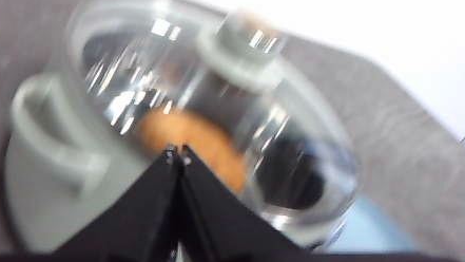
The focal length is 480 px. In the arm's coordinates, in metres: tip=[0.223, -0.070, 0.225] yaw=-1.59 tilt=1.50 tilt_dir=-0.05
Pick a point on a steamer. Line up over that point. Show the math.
Steamer: at (59, 174)
Going straight down, the gripper lands: below the picture
Gap right in the picture ≈ -0.020 m
Gap up in the picture ≈ 0.120 m
Picture right, in the arm's axes = (cos(yaw), sin(yaw)) = (cos(-1.59), sin(-1.59)) = (-0.019, -1.000)
Picture up, in the arm's axes = (-sin(yaw), cos(yaw)) = (1.000, -0.019)
Move = gap right × picture right + gap up × picture up = -0.020 × (-0.019, -1.000) + 0.120 × (1.000, -0.019) = (0.120, 0.018) m
Target = tip + move = (0.223, -0.070) + (0.120, 0.018) = (0.343, -0.052) m
Distance to move = √(0.120² + 0.018²) = 0.121 m
Lined up before moving (within 0.02 m)? 0.121 ≥ 0.02, so no
